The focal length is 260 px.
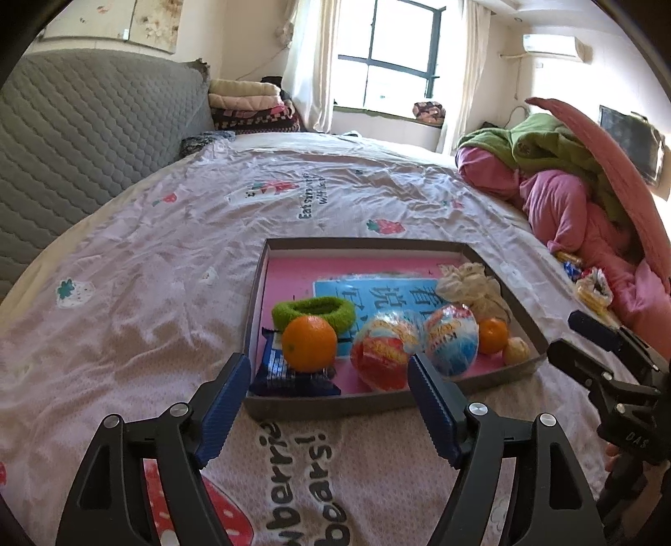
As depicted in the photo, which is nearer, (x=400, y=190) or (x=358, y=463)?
(x=358, y=463)

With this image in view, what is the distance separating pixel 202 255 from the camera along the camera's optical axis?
324mm

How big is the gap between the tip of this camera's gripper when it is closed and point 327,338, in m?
0.05

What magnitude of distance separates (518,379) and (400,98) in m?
3.73

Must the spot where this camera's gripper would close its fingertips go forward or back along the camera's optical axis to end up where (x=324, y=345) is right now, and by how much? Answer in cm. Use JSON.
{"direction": "forward", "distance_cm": 4.3}

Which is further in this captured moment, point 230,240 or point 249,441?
point 230,240

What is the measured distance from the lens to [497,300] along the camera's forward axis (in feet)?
0.85

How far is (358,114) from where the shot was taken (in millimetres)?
2355

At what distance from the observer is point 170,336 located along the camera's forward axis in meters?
0.22

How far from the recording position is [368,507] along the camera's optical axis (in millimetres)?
125

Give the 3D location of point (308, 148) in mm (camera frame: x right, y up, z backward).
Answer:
(-99, 612, -1018)

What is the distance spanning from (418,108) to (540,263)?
9.002 ft

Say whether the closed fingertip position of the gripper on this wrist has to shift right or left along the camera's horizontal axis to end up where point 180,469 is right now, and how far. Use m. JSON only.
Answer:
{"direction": "left", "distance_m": 0.038}

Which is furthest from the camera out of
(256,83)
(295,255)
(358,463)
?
(256,83)

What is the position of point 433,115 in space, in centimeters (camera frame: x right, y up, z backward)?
(116.1, 197.0, -231.8)

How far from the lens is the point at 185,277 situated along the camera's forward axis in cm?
28.6

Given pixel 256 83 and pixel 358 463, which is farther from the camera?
pixel 256 83

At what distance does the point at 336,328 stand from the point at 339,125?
2.84 meters

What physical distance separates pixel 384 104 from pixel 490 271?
137.67 inches

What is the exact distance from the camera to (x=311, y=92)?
1.97m

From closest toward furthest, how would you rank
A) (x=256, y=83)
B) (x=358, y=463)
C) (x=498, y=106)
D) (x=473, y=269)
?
(x=358, y=463), (x=473, y=269), (x=256, y=83), (x=498, y=106)

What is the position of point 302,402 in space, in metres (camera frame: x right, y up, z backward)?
(-0.020, -0.078, -0.164)

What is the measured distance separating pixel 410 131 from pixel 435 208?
8.523 feet

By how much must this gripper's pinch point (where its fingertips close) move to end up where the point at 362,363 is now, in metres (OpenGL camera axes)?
(0.024, -0.021, -0.056)

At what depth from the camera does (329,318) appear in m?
0.21

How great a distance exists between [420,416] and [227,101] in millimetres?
1937

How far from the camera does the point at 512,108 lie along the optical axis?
2.07 metres
